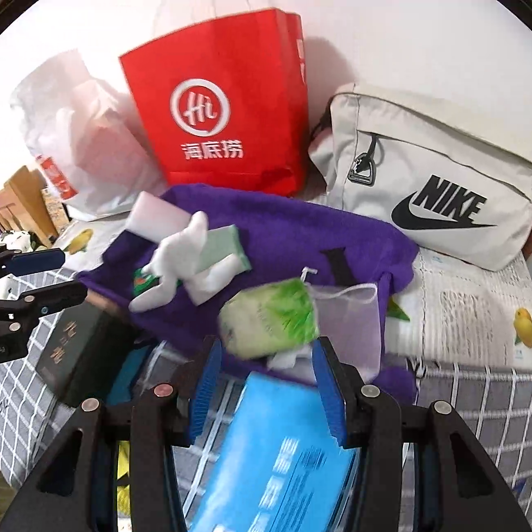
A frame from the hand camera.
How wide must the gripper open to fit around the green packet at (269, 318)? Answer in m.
0.059 m wide.
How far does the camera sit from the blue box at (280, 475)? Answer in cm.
Around 12.3 cm.
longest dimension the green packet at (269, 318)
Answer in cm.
It's 8.3 cm long.
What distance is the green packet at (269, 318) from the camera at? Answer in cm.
It's roughly 21.2 cm from the lens.
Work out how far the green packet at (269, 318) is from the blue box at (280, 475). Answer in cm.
~12.7 cm
